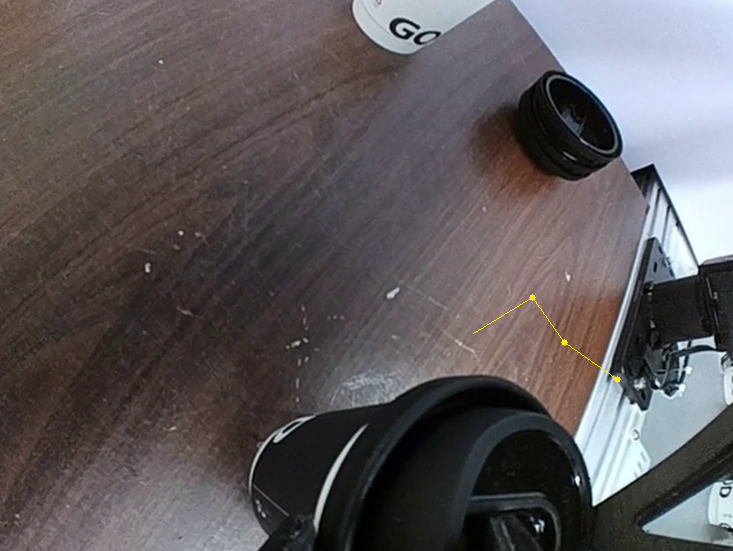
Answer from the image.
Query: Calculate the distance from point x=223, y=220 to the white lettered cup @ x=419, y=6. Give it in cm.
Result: 17.5
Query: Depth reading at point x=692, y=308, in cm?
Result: 33.2
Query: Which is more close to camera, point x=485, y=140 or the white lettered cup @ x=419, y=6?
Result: white lettered cup @ x=419, y=6
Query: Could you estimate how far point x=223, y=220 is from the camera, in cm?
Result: 19.9
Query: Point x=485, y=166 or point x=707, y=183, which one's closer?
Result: point x=485, y=166
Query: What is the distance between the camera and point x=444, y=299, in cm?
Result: 25.6
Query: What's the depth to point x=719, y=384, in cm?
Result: 49.7
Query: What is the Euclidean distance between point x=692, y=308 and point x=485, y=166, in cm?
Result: 23.7
